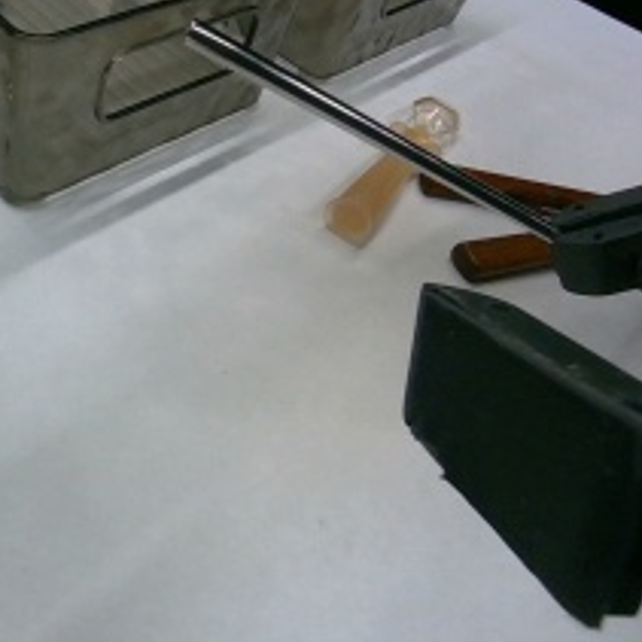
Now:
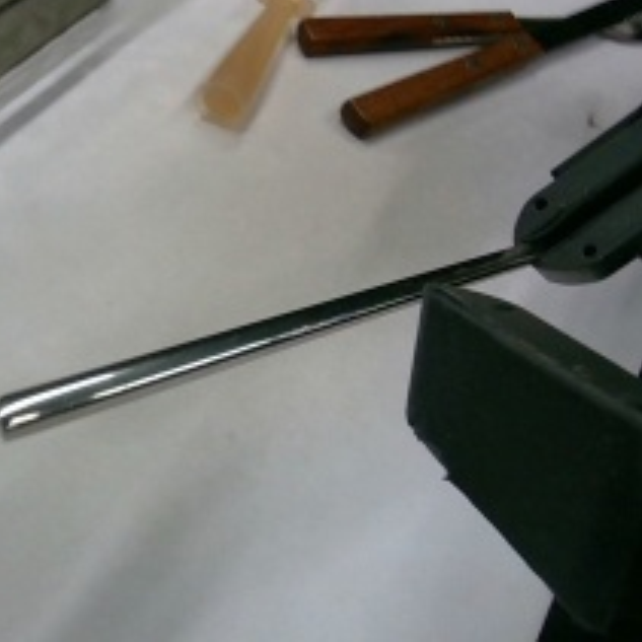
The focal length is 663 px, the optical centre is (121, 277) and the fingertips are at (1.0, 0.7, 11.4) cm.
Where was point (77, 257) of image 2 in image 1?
[201, 324]
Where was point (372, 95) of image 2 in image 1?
[485, 244]
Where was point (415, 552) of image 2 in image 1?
out of view
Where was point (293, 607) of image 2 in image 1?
out of view
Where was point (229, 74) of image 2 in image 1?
[359, 194]
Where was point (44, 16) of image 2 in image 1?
[204, 105]
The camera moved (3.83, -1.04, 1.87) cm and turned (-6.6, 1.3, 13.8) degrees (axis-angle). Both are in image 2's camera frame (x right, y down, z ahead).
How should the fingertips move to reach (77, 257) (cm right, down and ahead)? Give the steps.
Match in image 1: (201, 324)
Lens distortion: small
With the camera's turn undone = (201, 324) rotated by (6.6, -1.3, -13.8) degrees = (186, 230)
Disparity in x = 186 - 77 = 109 px
Pixels from centre = 186 - 121 = 65 px
Depth = (focal length · move right - pixels from centre · move ahead) / disparity = (663 · 3.83 - 65 · 1.87) / 109 = (2539.29 - 121.55) / 109 = 2417.74 / 109 = 22.2 cm
Right of the camera = (x - centre x) · depth / focal length = (77 - 121) · 22.2 / 663 = -1.5 cm
Down from the camera = (y - centre y) · depth / focal length = (257 - 277) · 22.2 / 663 = -0.7 cm
From the fingertips = (right, down, depth) - fingertips = (-1.5, -0.7, 22.2) - (1.0, 0.7, 11.4) = (-2.5, -1.4, 10.8) cm
Would the fingertips close on that exact spot? no
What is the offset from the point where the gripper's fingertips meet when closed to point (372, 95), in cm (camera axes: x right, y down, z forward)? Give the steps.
Match in image 1: (485, 244)
Lens distortion: small
With the camera's turn undone = (485, 244) rotated by (6.6, -1.3, -13.8) degrees = (445, 83)
Disparity in x = 445 - 372 = 73 px
Pixels from centre = 445 - 121 = 324 px
Depth = (focal length · move right - pixels from centre · move ahead) / disparity = (663 · 3.83 - 324 · 1.87) / 73 = (2539.29 - 605.88) / 73 = 1933.41 / 73 = 26.5 cm
Right of the camera = (x - centre x) · depth / focal length = (372 - 121) · 26.5 / 663 = 10.0 cm
Down from the camera = (y - centre y) · depth / focal length = (95 - 277) · 26.5 / 663 = -7.3 cm
From the fingertips = (right, down, depth) - fingertips = (10.0, -7.3, 26.5) - (1.0, 0.7, 11.4) = (9.0, -8.0, 15.1) cm
Would the fingertips close on that exact spot? no
